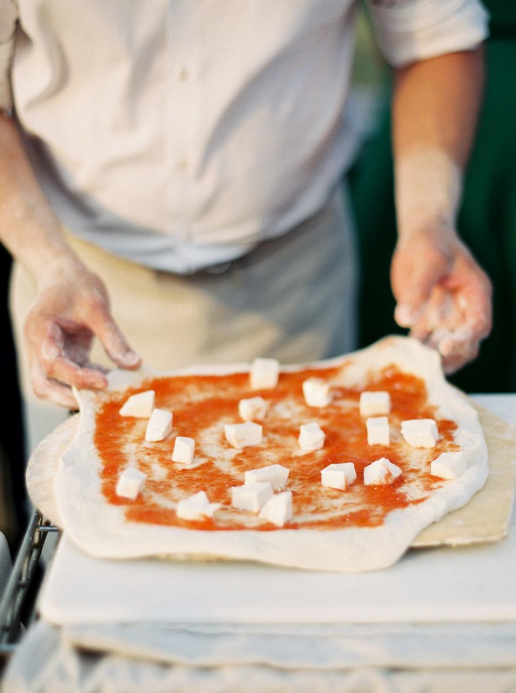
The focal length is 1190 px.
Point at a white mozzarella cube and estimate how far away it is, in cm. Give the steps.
Location: (269, 475)
Endpoints: (244, 476), (288, 476)
Apparent size = 288 - 244 = 44 px
Physical size ≈ 3.6 cm
Distance = focal length × physical size / apparent size = 1190 × 3.6 / 44 = 97.4 cm
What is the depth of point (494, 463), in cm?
102.3
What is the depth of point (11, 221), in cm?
116.5
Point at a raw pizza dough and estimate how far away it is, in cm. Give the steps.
Location: (273, 544)
Endpoints: (62, 517), (485, 451)
Apparent size = √((485 - 62)² + (517 - 451)²) = 428 px
Physical size ≈ 33.5 cm
Distance = focal length × physical size / apparent size = 1190 × 33.5 / 428 = 93.1 cm
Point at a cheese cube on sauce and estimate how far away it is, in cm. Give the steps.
Location: (196, 507)
Endpoints: (176, 510), (220, 504)
Apparent size = √((220 - 176)² + (510 - 504)²) = 44 px
Physical size ≈ 3.5 cm
Distance = focal length × physical size / apparent size = 1190 × 3.5 / 44 = 94.7 cm
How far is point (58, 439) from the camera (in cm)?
106.0
